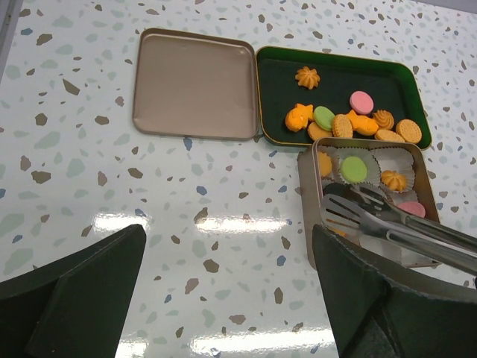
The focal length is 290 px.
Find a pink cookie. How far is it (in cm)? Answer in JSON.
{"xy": [361, 104], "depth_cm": 50.7}
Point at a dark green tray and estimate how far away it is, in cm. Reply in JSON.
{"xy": [388, 81], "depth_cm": 55.7}
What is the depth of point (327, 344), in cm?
37.9
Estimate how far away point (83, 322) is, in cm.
9.0
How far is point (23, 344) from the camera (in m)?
0.065
